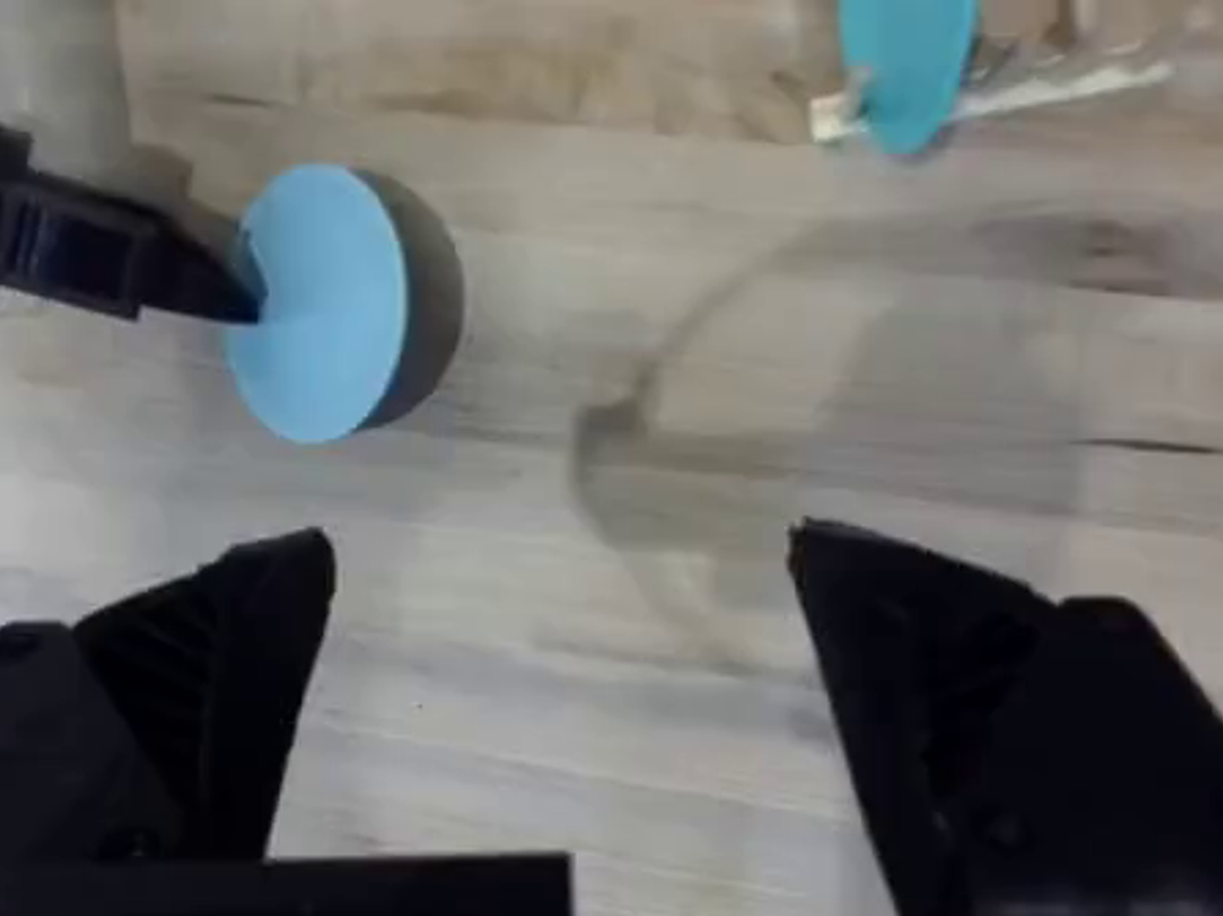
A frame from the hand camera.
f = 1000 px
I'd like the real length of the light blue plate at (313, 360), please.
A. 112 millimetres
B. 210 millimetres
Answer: A
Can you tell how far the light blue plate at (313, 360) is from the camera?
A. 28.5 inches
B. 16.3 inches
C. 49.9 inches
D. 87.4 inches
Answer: B
